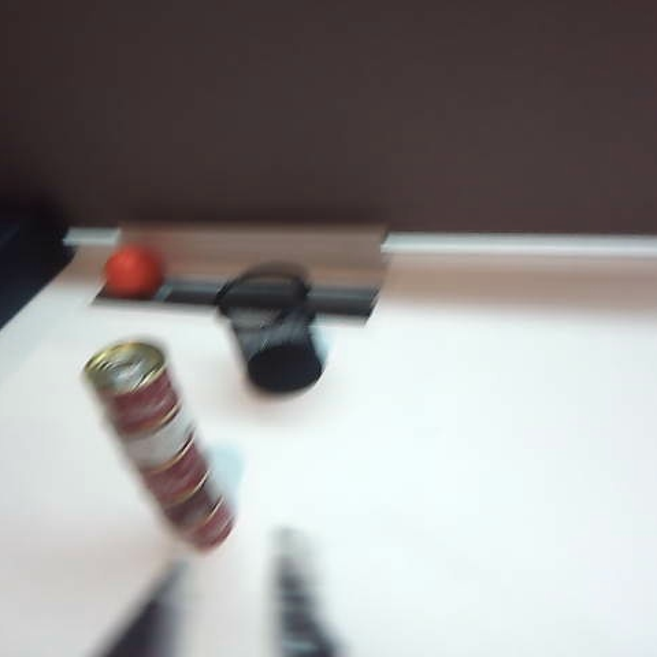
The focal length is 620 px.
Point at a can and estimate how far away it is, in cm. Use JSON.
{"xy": [127, 375], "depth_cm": 39.4}
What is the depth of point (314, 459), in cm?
53.8
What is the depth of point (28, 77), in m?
0.755
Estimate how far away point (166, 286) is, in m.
0.807
